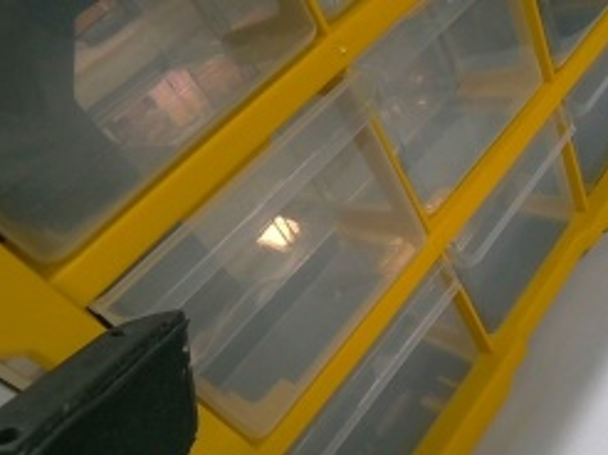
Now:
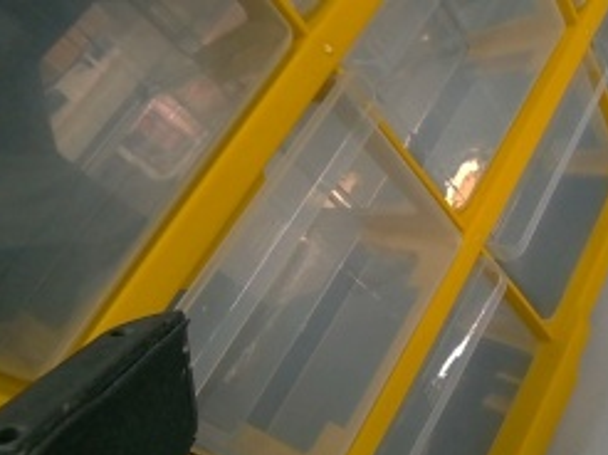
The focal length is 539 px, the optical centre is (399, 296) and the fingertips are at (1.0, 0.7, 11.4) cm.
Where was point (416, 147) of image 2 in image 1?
[403, 156]
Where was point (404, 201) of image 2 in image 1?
[382, 199]
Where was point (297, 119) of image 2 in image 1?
[300, 107]
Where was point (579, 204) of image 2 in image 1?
[532, 240]
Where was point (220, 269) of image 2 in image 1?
[194, 231]
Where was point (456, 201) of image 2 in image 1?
[427, 208]
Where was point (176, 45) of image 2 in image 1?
[208, 24]
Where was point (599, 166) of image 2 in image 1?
[554, 210]
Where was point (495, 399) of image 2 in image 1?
[432, 398]
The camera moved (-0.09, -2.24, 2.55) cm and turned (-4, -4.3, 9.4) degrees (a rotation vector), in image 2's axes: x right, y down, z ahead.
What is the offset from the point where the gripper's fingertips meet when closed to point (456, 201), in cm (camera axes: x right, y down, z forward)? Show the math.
Match in image 1: (427, 208)
Lens distortion: small
Without the rotation = (427, 208) rotated by (4, 4.3, -9.4) degrees = (450, 162)
Parallax in y = 162 - 201 = -39 px
Pixels from centre = 162 - 296 = -134 px
Depth = (focal length * move down - pixels from centre * move ahead) / parallax = (539 * (-2.24) - (-134) * 2.55) / (-39) = (-1207.36 - (-341.7)) / (-39) = -865.66 / (-39) = 22.2 cm
Right of the camera = (x - centre x) * depth / focal length = (456 - 399) * 22.2 / 539 = 2.3 cm
Down from the camera = (y - centre y) * depth / focal length = (201 - 296) * 22.2 / 539 = -3.9 cm
From the fingertips = (right, down, depth) - fingertips = (2.3, -3.9, 22.2) - (1.0, 0.7, 11.4) = (1.3, -4.6, 10.8) cm
Between the fingers? no
